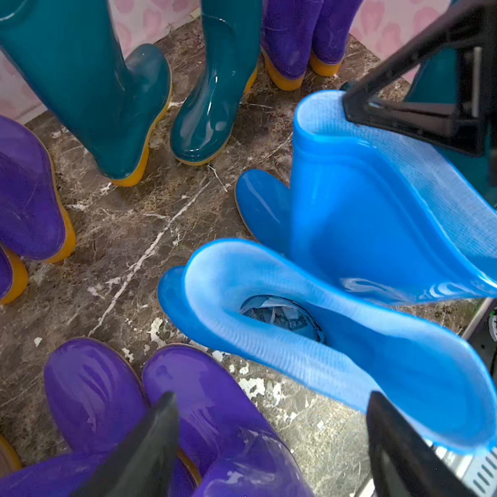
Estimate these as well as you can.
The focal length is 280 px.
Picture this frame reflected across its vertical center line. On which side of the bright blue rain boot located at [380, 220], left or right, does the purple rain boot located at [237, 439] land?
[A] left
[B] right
[B]
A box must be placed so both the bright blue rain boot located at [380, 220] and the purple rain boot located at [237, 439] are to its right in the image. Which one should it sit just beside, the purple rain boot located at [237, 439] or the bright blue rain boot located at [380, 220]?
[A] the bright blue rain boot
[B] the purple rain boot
[B]
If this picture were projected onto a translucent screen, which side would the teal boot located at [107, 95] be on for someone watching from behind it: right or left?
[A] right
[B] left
[A]
